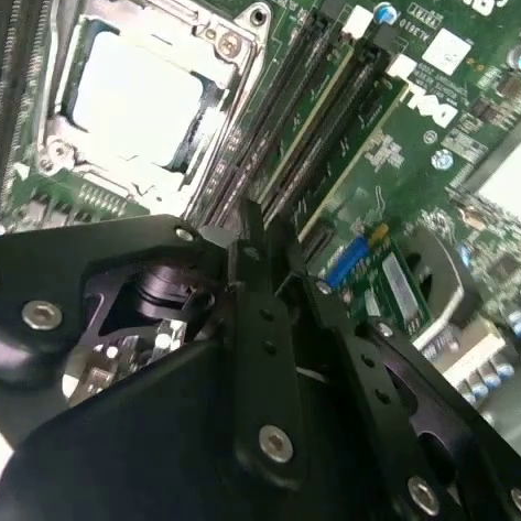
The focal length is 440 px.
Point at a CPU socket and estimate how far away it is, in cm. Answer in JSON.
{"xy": [158, 75], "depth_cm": 16.3}
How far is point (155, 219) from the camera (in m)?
0.116
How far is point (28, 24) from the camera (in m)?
0.161
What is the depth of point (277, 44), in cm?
16.0
